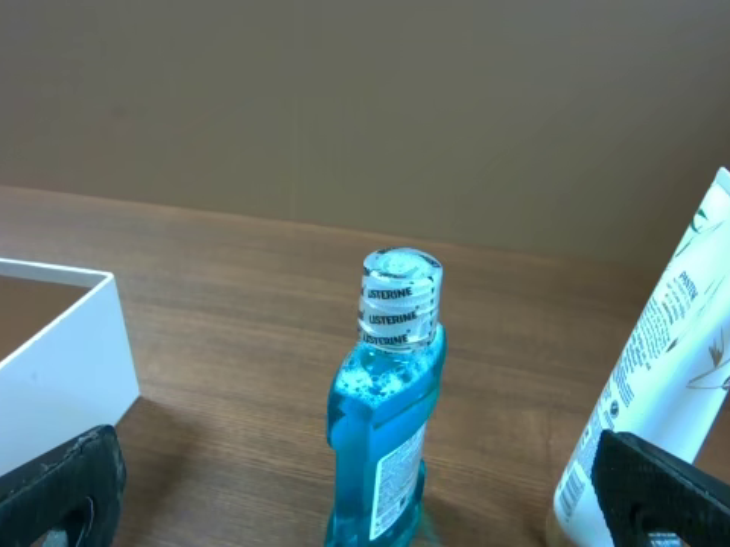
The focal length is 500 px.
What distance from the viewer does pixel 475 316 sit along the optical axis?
48.3 centimetres

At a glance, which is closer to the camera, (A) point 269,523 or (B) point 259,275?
(A) point 269,523

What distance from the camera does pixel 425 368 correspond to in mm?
195

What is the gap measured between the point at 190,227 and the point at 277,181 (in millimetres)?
124

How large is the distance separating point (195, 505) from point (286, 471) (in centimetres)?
5.6

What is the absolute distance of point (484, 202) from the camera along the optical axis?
1.966 feet

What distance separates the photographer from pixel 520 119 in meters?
0.55

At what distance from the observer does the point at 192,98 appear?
602 mm

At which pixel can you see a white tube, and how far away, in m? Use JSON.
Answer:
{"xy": [688, 357], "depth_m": 0.182}

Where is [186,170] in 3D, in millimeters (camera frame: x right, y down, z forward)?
(-235, -135, 652)

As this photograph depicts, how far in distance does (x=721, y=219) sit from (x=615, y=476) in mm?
146

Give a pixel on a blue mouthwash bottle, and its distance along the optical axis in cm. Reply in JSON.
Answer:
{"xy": [388, 411], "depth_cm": 18.8}

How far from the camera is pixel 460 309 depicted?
0.49m

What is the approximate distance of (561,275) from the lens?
568 millimetres

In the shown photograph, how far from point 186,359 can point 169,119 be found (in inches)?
14.10

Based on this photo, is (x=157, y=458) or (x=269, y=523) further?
(x=157, y=458)

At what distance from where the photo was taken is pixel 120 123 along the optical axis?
0.64 metres

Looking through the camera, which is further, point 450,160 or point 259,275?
point 450,160

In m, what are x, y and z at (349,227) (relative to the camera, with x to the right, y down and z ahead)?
(-0.021, -0.061, 0.648)
